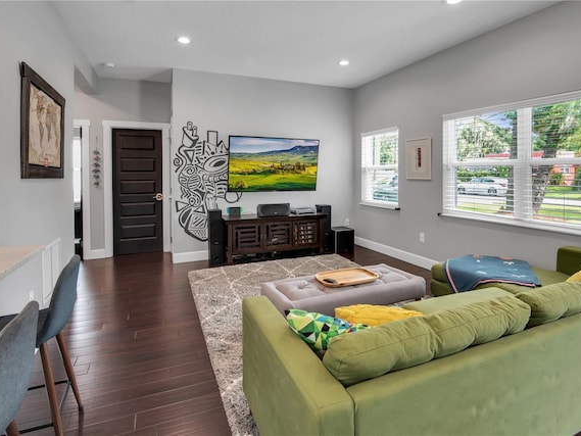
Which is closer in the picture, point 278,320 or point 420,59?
point 278,320

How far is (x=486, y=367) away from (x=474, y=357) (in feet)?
0.19

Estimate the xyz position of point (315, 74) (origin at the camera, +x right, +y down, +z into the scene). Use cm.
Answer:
(37, -218, 535)

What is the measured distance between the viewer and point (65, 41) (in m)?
3.70

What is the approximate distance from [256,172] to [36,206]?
318 cm

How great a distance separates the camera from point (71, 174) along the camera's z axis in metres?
3.84

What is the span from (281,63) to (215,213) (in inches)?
89.3

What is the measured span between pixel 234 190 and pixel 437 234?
303 centimetres

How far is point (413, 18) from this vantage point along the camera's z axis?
348 cm

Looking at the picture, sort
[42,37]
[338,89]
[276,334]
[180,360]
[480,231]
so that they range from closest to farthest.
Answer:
1. [276,334]
2. [180,360]
3. [42,37]
4. [480,231]
5. [338,89]

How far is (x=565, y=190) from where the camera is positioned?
3217mm

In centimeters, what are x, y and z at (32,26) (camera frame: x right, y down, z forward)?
(-198, -148, 278)

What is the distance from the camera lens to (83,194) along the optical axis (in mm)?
5537

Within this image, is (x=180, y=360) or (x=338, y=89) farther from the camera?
(x=338, y=89)

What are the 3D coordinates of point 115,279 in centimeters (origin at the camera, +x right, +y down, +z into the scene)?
(-215, 76, 445)

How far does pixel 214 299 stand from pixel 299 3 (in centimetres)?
291

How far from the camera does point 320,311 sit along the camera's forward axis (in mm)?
2411

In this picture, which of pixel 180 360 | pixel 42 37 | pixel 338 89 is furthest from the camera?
pixel 338 89

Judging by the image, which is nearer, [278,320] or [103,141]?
[278,320]

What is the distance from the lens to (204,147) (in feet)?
17.6

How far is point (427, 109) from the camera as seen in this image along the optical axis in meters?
4.61

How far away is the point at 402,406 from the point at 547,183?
10.7ft

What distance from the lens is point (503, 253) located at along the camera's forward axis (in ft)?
12.3
